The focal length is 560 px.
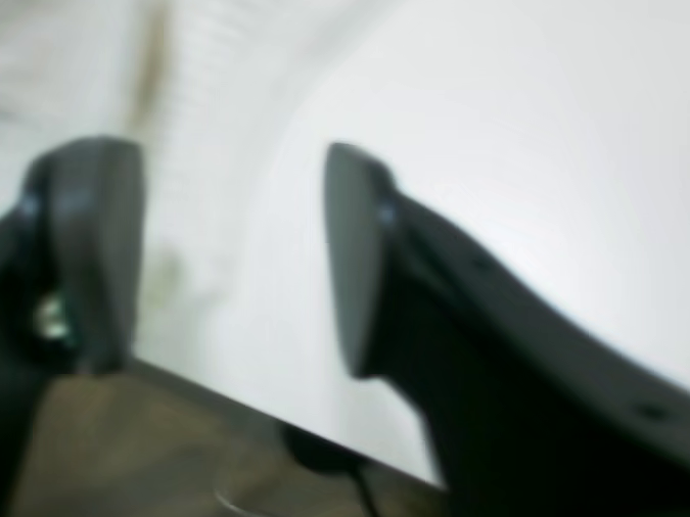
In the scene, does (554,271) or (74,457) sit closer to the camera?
(554,271)

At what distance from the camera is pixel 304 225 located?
15.9cm

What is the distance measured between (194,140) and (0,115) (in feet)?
0.163

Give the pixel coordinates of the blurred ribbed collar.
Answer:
[229, 5]

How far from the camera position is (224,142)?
144mm

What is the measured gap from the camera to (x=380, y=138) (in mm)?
155

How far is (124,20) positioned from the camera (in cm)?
12.6

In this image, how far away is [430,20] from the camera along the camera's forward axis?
14.7 centimetres

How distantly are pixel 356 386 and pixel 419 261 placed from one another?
0.106 meters

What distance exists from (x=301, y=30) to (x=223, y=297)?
3.02 inches

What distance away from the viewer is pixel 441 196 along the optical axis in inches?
6.57

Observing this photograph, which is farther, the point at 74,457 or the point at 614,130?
the point at 74,457

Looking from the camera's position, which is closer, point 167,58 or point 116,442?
point 167,58

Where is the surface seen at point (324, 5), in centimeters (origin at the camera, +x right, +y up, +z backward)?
(-0.5, 6.3, -13.7)

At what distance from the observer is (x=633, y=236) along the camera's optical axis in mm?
189

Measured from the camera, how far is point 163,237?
149 millimetres

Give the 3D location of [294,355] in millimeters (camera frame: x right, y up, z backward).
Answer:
(-16, -29, -175)

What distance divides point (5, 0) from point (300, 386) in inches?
5.37
